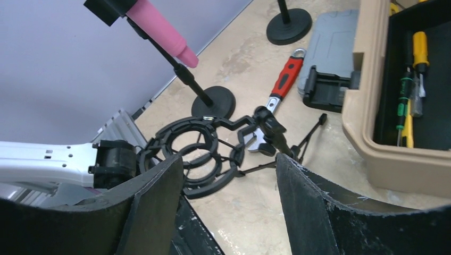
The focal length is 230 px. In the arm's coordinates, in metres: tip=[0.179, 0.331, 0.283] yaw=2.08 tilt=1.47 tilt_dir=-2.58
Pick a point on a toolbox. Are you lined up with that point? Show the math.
Toolbox: pixel (418, 168)
Spot straight below the gripper: (303, 244)
Offset right in the image ≈ 0.130 m
Offset up in the image ≈ 0.021 m
Image right, in the arm's axes = (cos(yaw), sin(yaw)) = (cos(2.08), sin(2.08)) = (-0.487, 0.873)
Image up, in the arm's axes = (-sin(yaw), cos(yaw)) = (-0.873, -0.487)
Move = offset right × image right + offset up × image up = 0.130 × (-0.487, 0.873) + 0.021 × (-0.873, -0.487) = (-0.082, 0.103) m
Goal = tip + move = (0.179, 0.331) + (-0.082, 0.103) = (0.097, 0.434) m
Length of the move = √((-0.082)² + 0.103²) = 0.132 m
Lined up (within 0.02 m)? 0.132 ≥ 0.02, so no
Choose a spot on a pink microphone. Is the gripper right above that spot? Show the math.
Pink microphone: pixel (143, 13)
Spot straight below the gripper: (303, 244)
Offset right in the image ≈ -0.101 m
Offset up in the image ≈ 0.225 m
Image right, in the arm's axes = (cos(yaw), sin(yaw)) = (cos(2.08), sin(2.08)) = (-0.487, 0.873)
Image up, in the arm's axes = (-sin(yaw), cos(yaw)) = (-0.873, -0.487)
Move = offset right × image right + offset up × image up = -0.101 × (-0.487, 0.873) + 0.225 × (-0.873, -0.487) = (-0.147, -0.198) m
Goal = tip + move = (0.179, 0.331) + (-0.147, -0.198) = (0.032, 0.133) m
Length of the move = √((-0.147)² + (-0.198)²) = 0.247 m
Lined up (within 0.02 m)? 0.247 ≥ 0.02, so no
